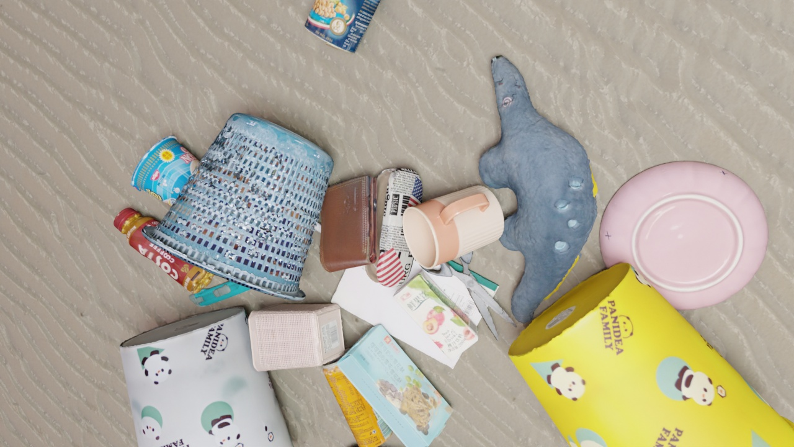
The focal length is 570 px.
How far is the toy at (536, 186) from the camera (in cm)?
71.9
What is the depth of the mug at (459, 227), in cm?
71.8
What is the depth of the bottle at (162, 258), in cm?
90.9
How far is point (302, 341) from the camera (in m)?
0.796
